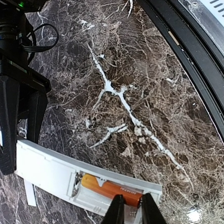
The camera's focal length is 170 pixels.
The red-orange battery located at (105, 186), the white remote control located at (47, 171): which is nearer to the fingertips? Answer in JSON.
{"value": "red-orange battery"}

